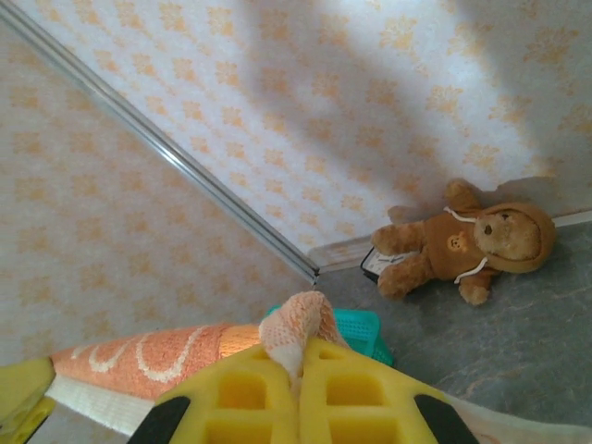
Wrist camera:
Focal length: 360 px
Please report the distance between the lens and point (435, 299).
Depth: 68.2 cm.
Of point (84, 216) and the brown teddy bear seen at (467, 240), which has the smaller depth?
The brown teddy bear seen at (467, 240) is nearer.
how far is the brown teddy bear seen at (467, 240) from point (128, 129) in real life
My estimate is 75.1 cm.
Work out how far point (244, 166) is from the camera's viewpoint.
Depth: 84.2 cm.
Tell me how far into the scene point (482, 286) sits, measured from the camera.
That's 59.5 cm.
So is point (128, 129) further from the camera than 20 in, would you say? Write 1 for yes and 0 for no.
1
